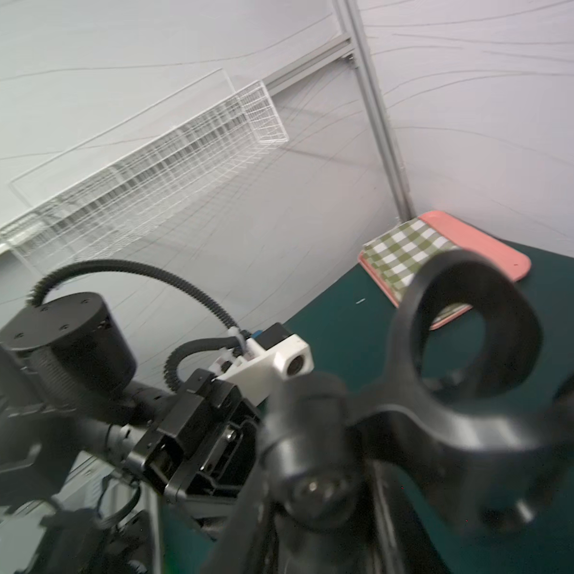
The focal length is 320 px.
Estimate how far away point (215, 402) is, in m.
0.222
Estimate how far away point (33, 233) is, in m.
0.490
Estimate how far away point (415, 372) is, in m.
0.079
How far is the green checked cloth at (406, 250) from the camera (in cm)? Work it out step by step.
Real span ≈ 16.1 cm
Edges: (379, 276), (432, 228)
Span in pixels = √((432 − 379)² + (276 − 228)²) = 72 px
Depth = focal length × real span ÷ span in pixels = 320 × 16.1 ÷ 72 = 71.6 cm
